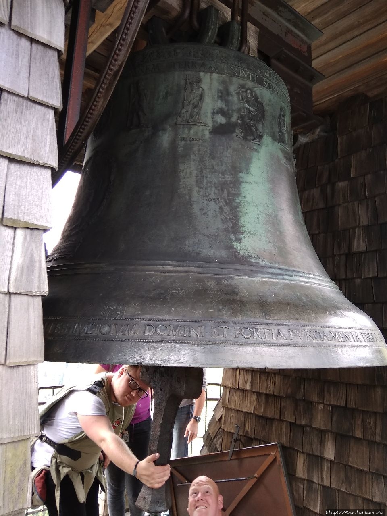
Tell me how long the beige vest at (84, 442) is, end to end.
0.60 meters
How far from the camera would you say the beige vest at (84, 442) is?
2.58 meters
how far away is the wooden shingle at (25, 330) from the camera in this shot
1.52 meters
